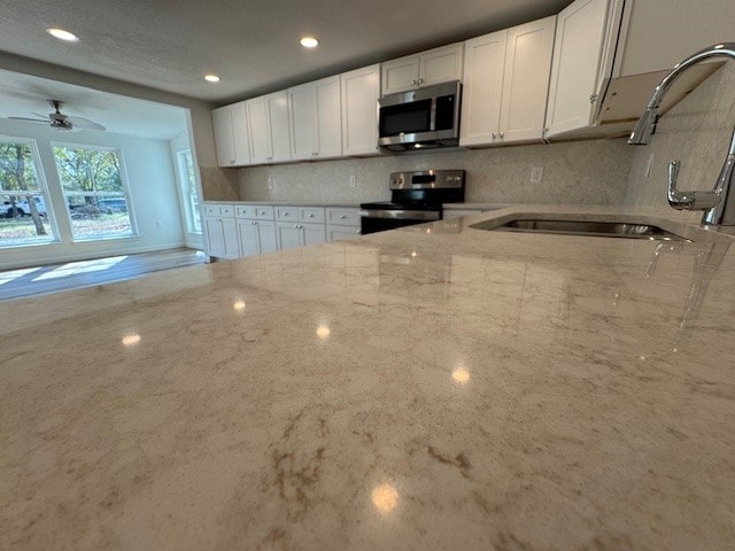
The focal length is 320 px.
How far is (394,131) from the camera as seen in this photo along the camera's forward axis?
280 cm

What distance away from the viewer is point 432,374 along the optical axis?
270mm

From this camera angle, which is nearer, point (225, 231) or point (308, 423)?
point (308, 423)

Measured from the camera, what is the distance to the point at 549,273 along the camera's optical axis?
560 millimetres

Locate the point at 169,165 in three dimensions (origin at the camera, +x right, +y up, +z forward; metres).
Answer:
(-3.97, 2.20, 6.38)

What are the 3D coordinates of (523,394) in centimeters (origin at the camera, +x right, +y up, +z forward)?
(12, -9, 24)

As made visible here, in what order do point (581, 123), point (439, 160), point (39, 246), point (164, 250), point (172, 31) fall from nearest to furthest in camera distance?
1. point (581, 123)
2. point (172, 31)
3. point (439, 160)
4. point (39, 246)
5. point (164, 250)

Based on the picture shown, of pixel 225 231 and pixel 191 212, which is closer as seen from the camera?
pixel 225 231

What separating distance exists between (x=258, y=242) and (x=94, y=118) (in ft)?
10.9

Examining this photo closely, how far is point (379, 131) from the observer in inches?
114

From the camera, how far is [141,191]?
19.9ft

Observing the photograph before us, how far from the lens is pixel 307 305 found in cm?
42

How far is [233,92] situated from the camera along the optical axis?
3766 millimetres

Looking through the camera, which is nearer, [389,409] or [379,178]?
[389,409]

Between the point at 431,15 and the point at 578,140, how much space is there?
1.43 metres

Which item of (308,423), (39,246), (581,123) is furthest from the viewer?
(39,246)

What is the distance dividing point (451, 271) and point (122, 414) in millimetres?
488

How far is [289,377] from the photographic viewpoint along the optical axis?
0.87ft

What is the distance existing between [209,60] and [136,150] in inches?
166

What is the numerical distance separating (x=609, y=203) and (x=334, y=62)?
2632 millimetres

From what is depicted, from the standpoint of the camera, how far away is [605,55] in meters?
1.57

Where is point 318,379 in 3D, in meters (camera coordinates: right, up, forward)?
(-0.04, -0.09, 0.26)

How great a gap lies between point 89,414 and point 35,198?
23.2ft
